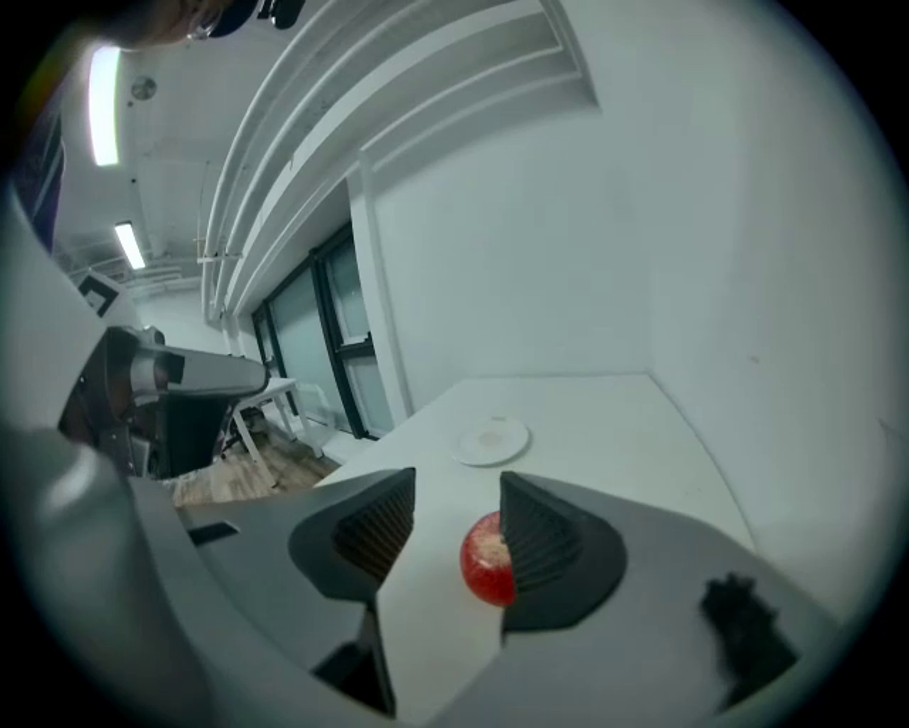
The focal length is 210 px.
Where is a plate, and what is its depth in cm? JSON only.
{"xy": [490, 442], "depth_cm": 36.9}
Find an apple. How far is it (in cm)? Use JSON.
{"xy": [487, 562], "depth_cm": 12.5}
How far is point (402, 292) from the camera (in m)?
0.848
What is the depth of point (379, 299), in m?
0.865
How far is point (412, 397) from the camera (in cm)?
99.1
